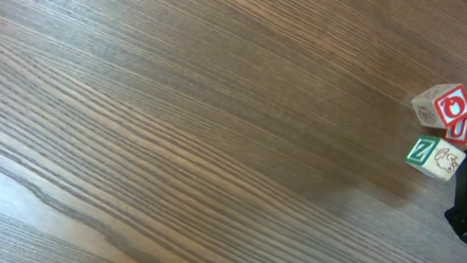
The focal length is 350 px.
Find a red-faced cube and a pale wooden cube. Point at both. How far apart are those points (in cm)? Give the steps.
Red-faced cube: pixel (443, 106), depth ≈ 30.1 cm
Pale wooden cube: pixel (435, 157), depth ≈ 31.0 cm
Gap in the image plane ≈ 4.5 cm
Depth gap = 31.0 - 30.1 = 0.9 cm
Straight-line distance = sqrt(gap in the image plane^2 + depth gap^2) = sqrt(4.5^2 + 0.9^2) = 4.6 cm
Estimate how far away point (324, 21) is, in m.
0.311
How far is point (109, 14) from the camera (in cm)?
30.2
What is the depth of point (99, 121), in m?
0.320
